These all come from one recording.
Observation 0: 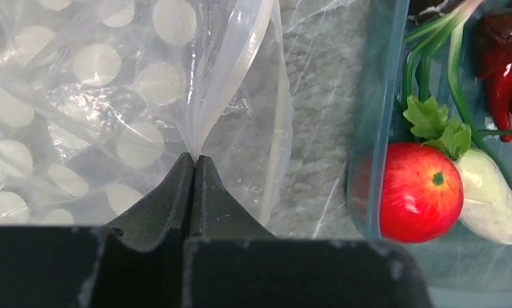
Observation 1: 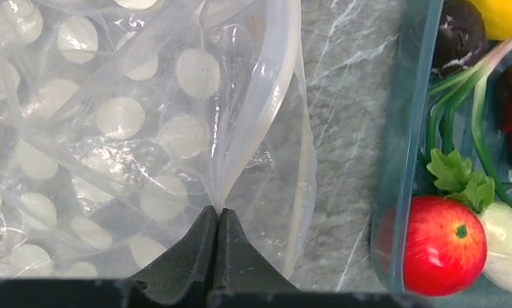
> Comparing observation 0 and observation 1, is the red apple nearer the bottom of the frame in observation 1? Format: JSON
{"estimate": "yes"}
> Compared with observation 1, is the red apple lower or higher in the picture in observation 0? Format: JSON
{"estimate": "higher"}
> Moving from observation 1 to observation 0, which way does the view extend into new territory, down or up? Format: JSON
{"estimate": "down"}
